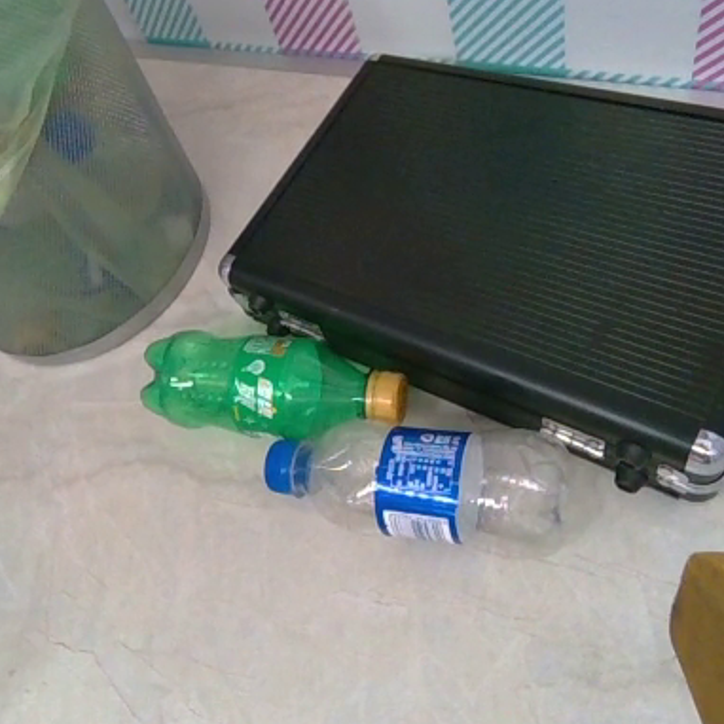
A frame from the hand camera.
the green bottle at pixel 258,383 horizontal side vs hand	left
axial distance tip to the black case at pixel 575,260	11.6in
left or right from the gripper to the blue Pocari Sweat label	right
the Pocari bottle at pixel 503,486 lateral side relative to the gripper	right
the blue Pocari Sweat label forward distance from tips along the tool axis	8.9in
